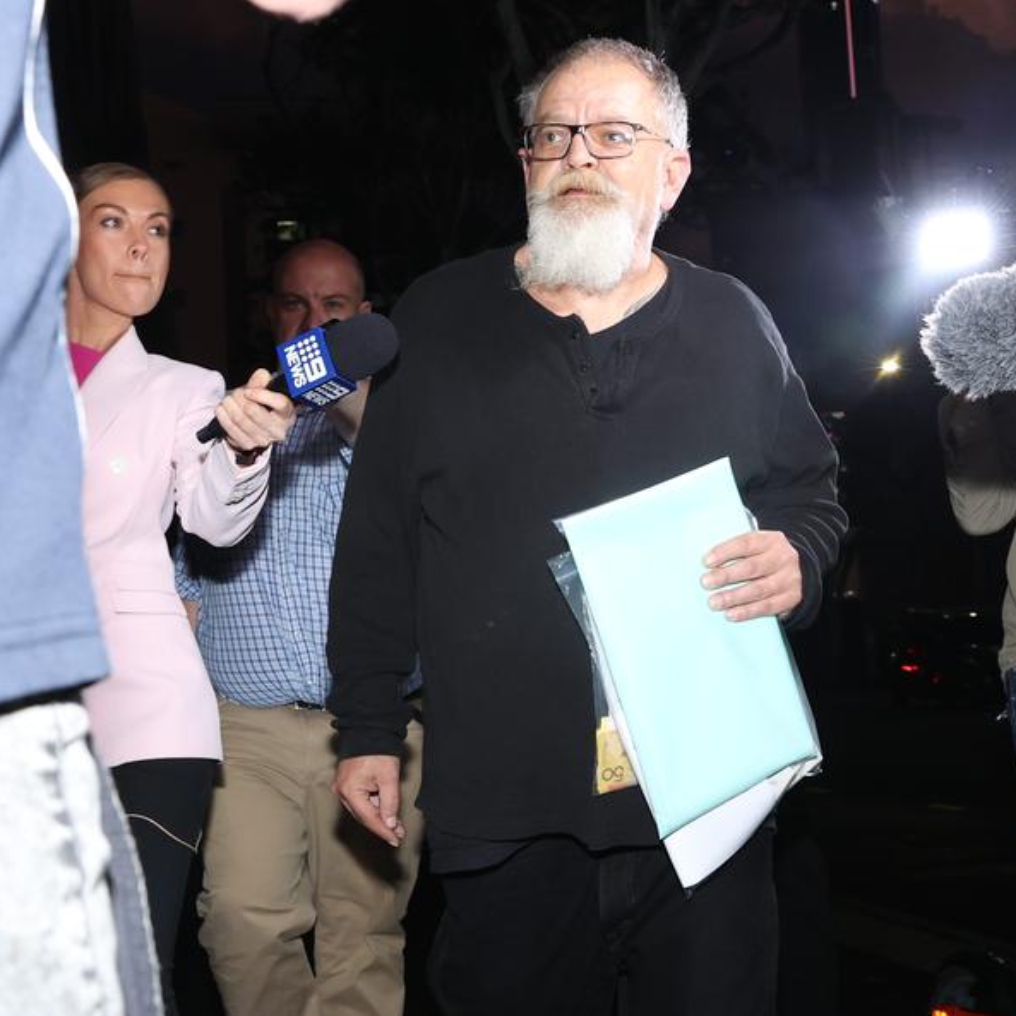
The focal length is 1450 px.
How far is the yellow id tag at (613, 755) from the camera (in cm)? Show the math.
Edges: (599, 718), (617, 791)
True span ≈ 16.1 cm
Span in pixels = √((617 - 599)² + (791 - 718)²) = 75 px
Distance from the camera = focal length · true span / span in pixels = 1450 · 16.1 / 75 = 311.3 cm
